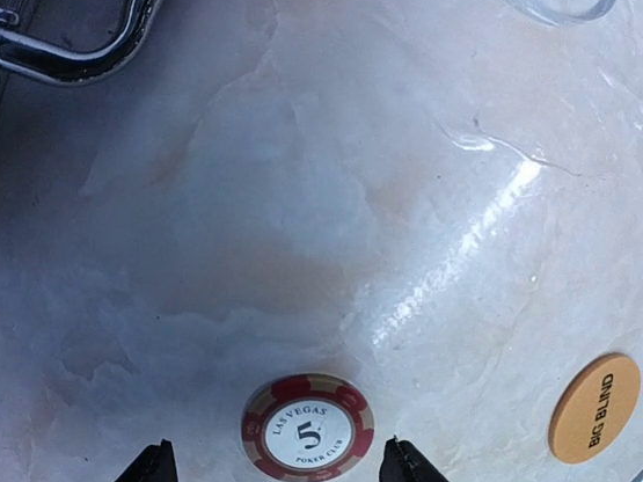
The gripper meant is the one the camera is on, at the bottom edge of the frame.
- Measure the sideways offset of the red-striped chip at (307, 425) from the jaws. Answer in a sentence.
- In the left-right direction, the red-striped chip at (307, 425) is displaced from the claw by 0.3 inches right.
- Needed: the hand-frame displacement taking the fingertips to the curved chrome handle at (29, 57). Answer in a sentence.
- In the end effector's own frame, reaching the curved chrome handle at (29, 57) takes a move of 2.2 inches left, 3.8 inches up and 0.9 inches forward.
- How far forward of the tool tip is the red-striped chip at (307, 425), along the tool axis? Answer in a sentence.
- Measured along the approach axis, the fingertips are short of the red-striped chip at (307, 425) by 0.7 inches.
